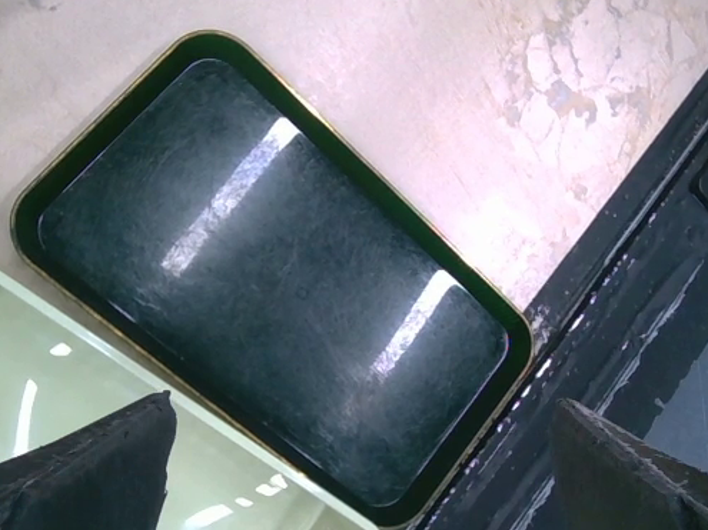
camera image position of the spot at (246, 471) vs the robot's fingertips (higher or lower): lower
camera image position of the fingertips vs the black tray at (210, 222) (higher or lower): lower
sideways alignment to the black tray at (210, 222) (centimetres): left: 10.9
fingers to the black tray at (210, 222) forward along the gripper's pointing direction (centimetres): 22.1
